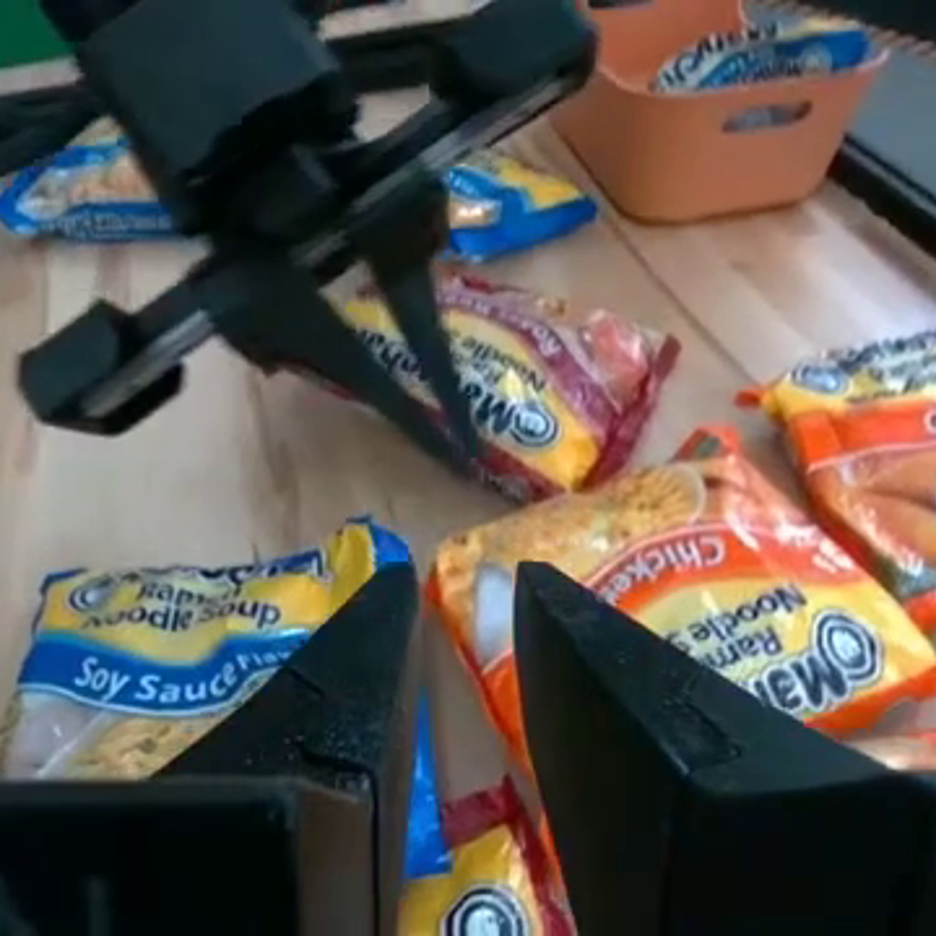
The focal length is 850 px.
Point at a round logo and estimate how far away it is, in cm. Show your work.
Location: (843, 638)
Edges: (819, 616), (875, 673)
Size in pixels = √((875 - 819)² + (673 - 616)²) = 80 px
Actual size ≈ 2.2 cm
Depth = focal length × actual size / size in pixels = 850 × 2.2 / 80 = 23.4 cm
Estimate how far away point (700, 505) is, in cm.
28.1
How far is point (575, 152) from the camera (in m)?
0.520
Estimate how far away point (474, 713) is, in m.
0.272
